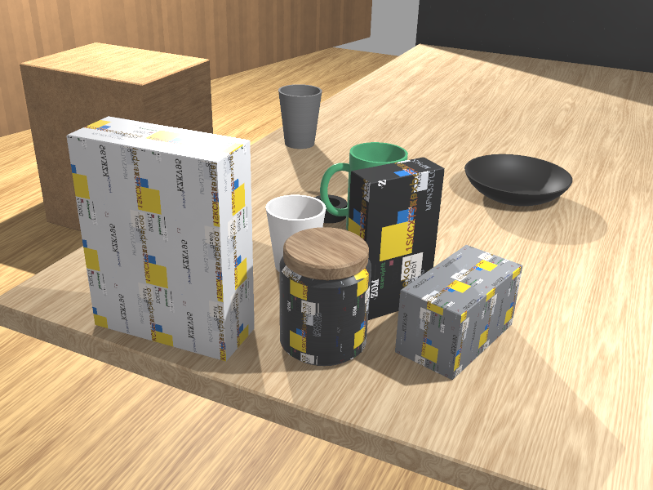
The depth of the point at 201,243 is 62.9cm.
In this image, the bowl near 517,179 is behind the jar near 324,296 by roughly 45.1cm.
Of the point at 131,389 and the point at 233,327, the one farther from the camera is the point at 131,389.
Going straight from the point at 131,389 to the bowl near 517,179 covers 125.3cm.
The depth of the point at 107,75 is 235.8cm.
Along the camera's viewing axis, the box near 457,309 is 63.9cm out.
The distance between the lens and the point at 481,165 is 108.5cm.
